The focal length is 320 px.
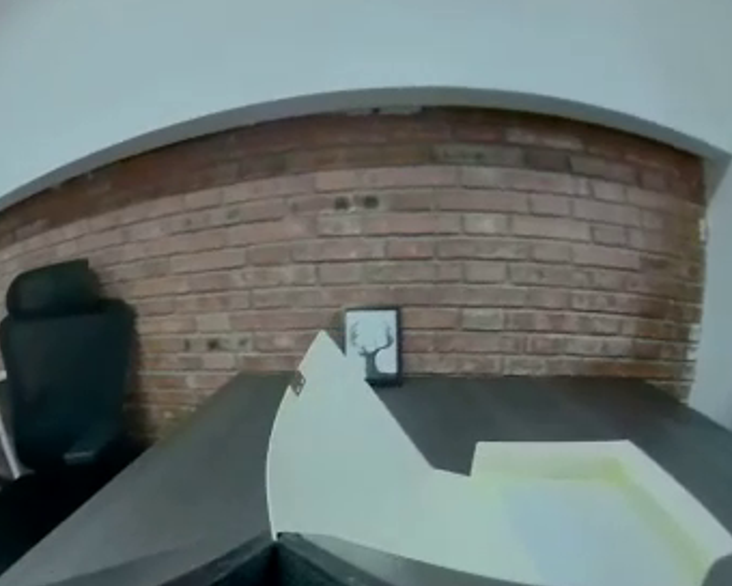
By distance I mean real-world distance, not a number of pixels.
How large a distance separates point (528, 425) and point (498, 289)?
371mm

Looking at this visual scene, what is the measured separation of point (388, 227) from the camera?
840 millimetres

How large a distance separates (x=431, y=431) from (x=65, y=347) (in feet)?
3.407

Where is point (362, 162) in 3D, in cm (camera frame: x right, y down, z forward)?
(0.1, -32.4, 83.1)

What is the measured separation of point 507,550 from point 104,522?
464 millimetres

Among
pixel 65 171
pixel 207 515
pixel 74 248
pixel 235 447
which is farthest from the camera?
pixel 74 248

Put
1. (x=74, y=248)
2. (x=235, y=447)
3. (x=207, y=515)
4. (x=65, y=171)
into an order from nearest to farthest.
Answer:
(x=207, y=515)
(x=235, y=447)
(x=65, y=171)
(x=74, y=248)

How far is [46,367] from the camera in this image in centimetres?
66.5

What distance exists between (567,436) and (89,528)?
752 mm

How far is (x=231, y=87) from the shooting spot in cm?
68.1

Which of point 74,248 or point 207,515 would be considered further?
point 74,248

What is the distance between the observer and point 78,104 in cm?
66.5

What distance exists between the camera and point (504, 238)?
0.846 metres

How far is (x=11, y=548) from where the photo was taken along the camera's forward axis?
294 mm

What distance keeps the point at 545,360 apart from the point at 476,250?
0.342 metres

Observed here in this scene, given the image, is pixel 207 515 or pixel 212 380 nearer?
pixel 207 515

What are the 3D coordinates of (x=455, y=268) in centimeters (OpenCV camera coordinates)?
(22.1, -6.4, 84.7)

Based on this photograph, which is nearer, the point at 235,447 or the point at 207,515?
the point at 207,515

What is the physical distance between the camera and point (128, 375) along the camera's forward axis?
0.766m

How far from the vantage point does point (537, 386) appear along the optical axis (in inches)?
30.66

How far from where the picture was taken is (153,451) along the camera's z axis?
1.333ft

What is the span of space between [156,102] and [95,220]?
1.426ft

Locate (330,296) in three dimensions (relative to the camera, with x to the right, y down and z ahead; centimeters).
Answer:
(-8.9, 0.7, 84.3)
